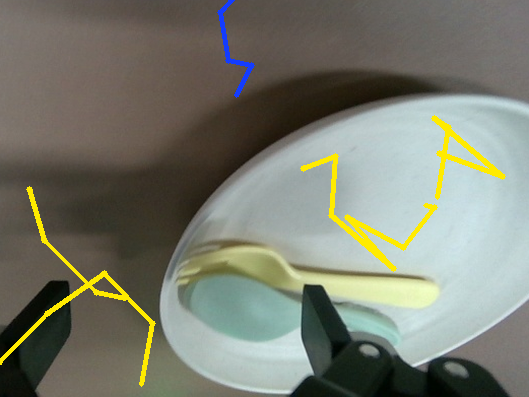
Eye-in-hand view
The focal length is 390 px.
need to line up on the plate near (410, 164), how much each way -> 10.0 centimetres to the right; 5.8 centimetres up.
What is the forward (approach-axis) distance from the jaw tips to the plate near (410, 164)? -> 1.7 centimetres.
